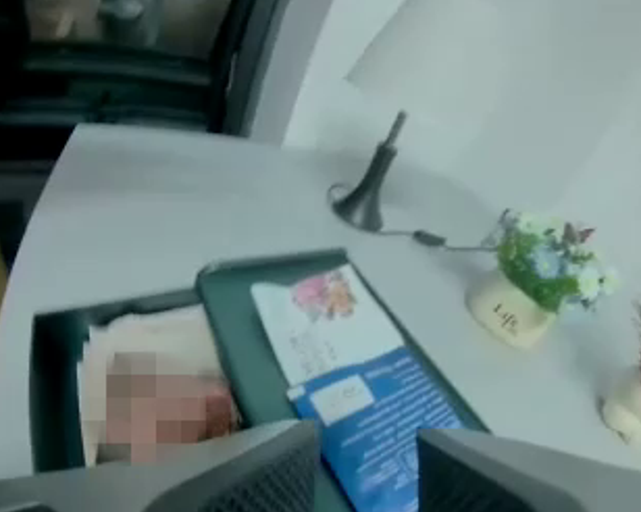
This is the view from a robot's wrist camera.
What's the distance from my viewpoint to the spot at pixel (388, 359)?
20.4 cm
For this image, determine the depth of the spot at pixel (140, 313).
21.5 cm
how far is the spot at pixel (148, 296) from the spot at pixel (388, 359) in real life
17.6 cm
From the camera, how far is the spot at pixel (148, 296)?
21.7 cm
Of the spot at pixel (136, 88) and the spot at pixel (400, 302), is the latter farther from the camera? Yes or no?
no
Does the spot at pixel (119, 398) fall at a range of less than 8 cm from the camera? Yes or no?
no
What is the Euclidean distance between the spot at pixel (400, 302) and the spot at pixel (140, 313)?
29.3 cm
